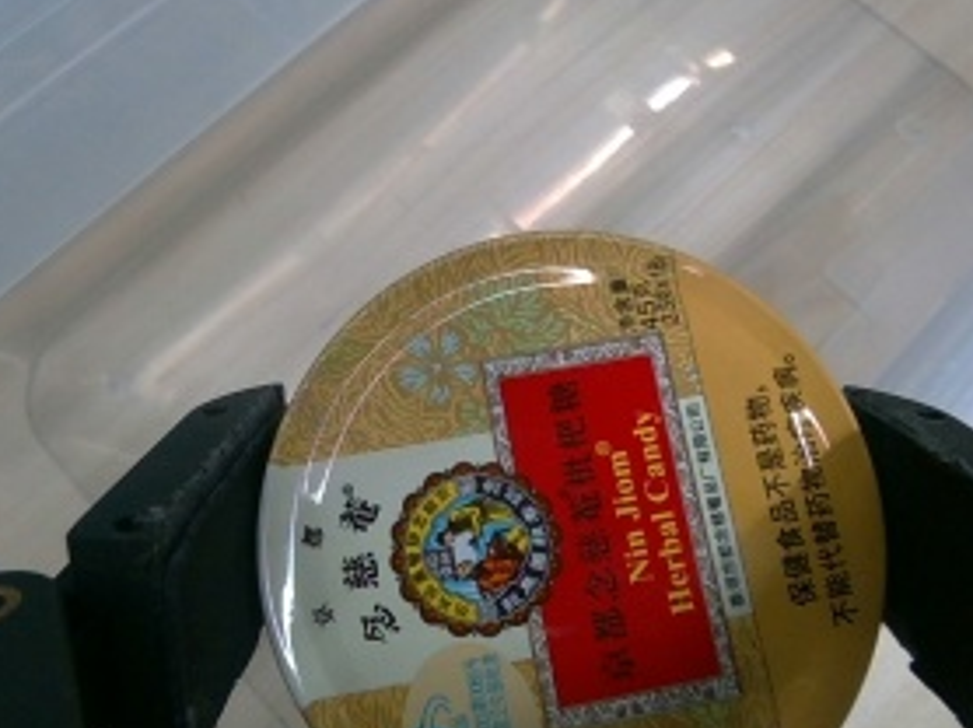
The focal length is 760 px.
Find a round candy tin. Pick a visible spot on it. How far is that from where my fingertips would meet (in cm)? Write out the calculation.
Where the fingertips would meet: pixel (562, 428), depth ≈ 11.2 cm
Round candy tin: pixel (572, 537), depth ≈ 7.8 cm
Forward = object depth - fingertip depth = 7.8 - 11.2 = -3.4 cm
Right of the fingertips ≈ -0.2 cm
Down from the fingertips ≈ 0.9 cm
Total distance = sqrt(forward^2 + right^2 + down^2) = sqrt((-3.4)^2 + (-0.2)^2 + 0.9^2) = 3.5 cm
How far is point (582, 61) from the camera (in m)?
0.263
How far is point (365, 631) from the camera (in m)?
0.077
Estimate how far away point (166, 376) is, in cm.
23.5
